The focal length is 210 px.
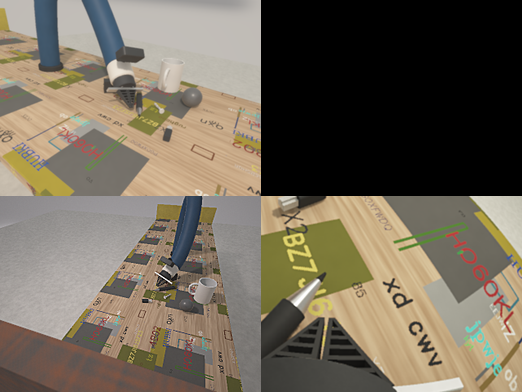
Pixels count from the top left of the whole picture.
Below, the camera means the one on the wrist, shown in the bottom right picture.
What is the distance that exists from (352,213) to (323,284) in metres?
0.080

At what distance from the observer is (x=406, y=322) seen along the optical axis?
5.95 inches

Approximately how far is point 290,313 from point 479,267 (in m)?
0.187

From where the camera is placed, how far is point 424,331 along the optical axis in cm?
15.3

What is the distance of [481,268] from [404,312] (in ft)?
0.362

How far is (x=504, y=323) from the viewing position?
0.618ft

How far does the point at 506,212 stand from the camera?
2169mm

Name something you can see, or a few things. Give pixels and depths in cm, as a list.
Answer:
- plug (303, 196): 15.0 cm

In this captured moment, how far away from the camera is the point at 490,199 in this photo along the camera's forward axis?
216.0 cm

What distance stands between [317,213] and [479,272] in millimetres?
170

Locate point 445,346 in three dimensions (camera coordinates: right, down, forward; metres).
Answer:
(0.041, 0.041, 0.154)

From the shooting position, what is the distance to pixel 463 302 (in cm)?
18.0

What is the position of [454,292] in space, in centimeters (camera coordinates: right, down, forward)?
(5.5, 0.0, 18.1)

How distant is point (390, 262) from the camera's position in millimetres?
170

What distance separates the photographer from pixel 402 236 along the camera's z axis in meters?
0.188
